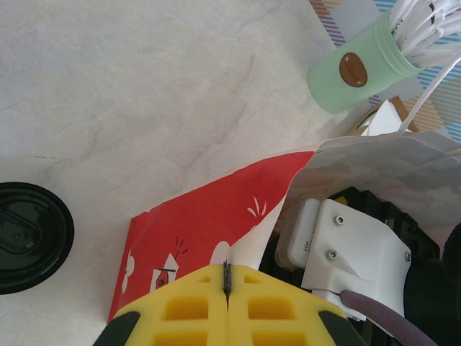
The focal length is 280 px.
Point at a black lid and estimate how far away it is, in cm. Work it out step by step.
Location: (36, 220)
Endpoints: (37, 186), (37, 284)
Apparent size = 284 - 186 = 98 px
Actual size ≈ 8.4 cm
Distance from the camera = focal length × actual size / apparent size = 280 × 8.4 / 98 = 24.0 cm
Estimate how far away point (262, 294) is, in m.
0.07
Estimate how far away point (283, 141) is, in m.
0.46
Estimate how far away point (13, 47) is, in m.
0.30
